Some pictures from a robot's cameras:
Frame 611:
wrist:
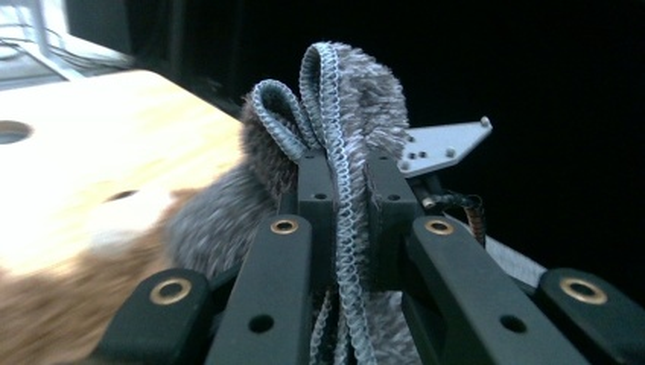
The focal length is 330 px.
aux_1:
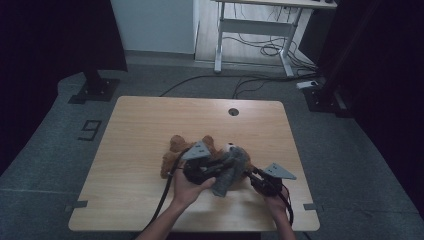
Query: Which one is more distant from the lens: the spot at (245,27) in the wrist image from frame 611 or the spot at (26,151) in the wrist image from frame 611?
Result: The spot at (245,27) in the wrist image from frame 611
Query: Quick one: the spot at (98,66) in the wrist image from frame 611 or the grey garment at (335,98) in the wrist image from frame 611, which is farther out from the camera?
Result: The spot at (98,66) in the wrist image from frame 611
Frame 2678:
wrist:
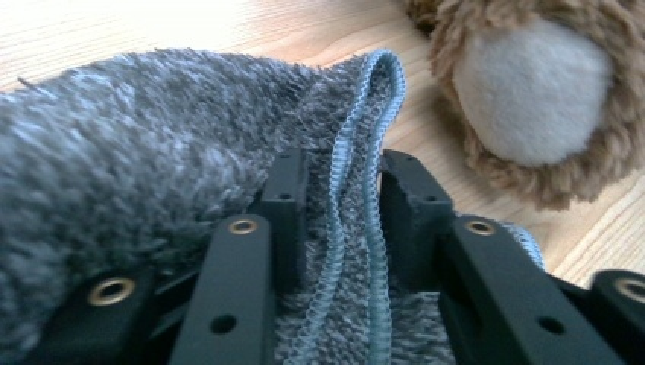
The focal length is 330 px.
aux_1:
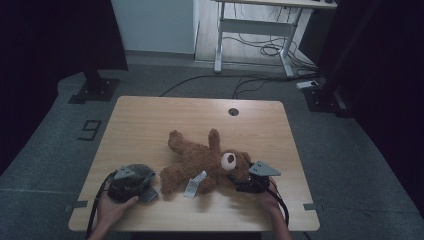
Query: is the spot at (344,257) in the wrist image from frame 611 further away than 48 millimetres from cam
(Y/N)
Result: Y
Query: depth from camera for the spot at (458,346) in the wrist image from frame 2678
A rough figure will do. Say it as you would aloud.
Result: Sixty-four millimetres
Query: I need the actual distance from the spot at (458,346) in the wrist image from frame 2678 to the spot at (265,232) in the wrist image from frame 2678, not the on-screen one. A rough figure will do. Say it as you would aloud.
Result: Forty-five millimetres
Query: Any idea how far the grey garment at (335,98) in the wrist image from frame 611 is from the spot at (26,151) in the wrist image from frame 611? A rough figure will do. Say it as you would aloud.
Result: Three hundred ninety-four millimetres
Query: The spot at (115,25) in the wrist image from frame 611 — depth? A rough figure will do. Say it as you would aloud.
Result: One thousand five hundred twenty-three millimetres
